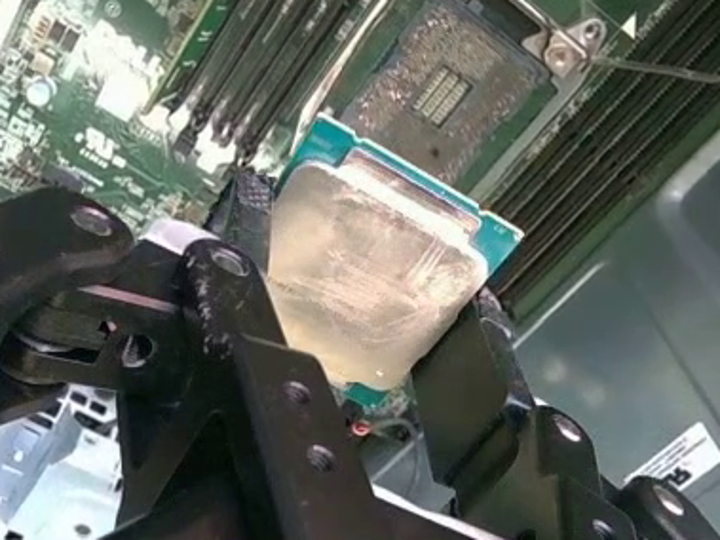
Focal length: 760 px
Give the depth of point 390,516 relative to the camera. 85mm
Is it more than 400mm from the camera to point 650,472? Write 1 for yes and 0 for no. 0
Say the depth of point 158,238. 119mm
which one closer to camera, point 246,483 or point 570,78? Point 246,483
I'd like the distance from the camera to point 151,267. 110mm
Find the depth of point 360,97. 272mm
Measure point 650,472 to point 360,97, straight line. 156mm
